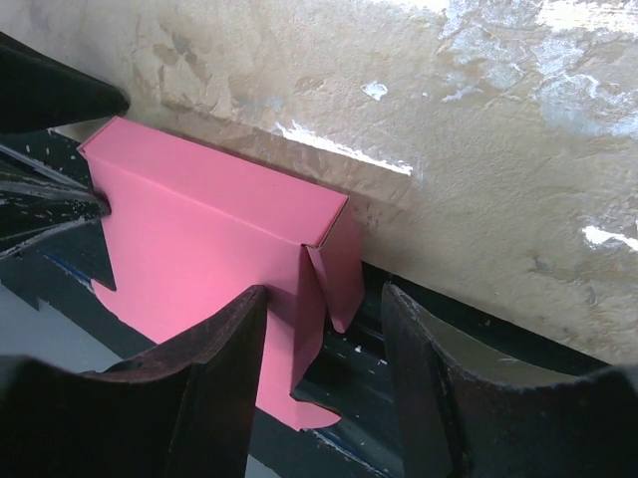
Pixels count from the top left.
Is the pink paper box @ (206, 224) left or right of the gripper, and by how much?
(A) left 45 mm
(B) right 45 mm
(A)
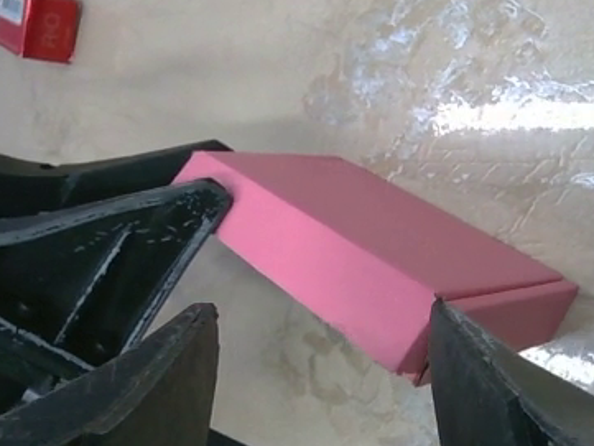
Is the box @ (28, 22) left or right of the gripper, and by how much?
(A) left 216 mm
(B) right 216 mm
(A)
